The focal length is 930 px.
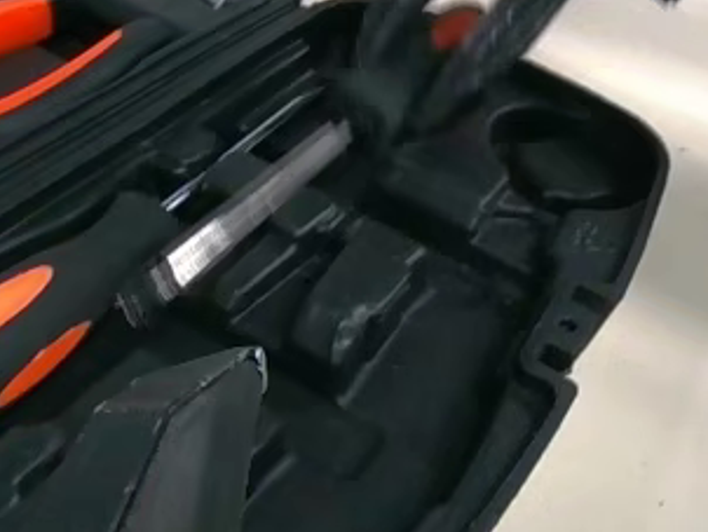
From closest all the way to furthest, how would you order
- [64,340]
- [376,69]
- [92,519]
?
[92,519], [64,340], [376,69]

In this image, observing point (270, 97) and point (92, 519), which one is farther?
point (270, 97)

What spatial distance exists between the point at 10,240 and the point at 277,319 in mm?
65

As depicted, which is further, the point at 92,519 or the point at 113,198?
the point at 113,198

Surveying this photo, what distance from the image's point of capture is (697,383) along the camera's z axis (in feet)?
0.871

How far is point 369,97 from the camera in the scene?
11.36 inches

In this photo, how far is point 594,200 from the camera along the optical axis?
0.295 meters

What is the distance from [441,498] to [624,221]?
11.4 centimetres

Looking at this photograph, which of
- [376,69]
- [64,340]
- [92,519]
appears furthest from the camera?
[376,69]

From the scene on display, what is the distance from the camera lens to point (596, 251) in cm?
26.5

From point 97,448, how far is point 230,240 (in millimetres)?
171

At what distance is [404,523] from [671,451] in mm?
86

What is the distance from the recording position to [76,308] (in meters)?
0.218

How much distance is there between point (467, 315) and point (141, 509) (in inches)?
7.66

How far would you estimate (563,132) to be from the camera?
0.321m

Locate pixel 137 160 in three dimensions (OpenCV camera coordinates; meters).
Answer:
(-0.057, -0.028, 0.260)

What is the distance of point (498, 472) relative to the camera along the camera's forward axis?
0.201 m

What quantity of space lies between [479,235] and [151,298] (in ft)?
0.321

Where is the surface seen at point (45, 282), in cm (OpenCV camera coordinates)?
(-6.9, 0.4, 21.9)

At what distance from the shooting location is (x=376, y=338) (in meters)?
0.241

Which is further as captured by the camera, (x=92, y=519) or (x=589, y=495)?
(x=589, y=495)

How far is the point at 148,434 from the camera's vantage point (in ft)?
0.250

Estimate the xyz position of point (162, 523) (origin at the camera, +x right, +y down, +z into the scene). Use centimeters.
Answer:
(-1.5, 2.0, 7.4)
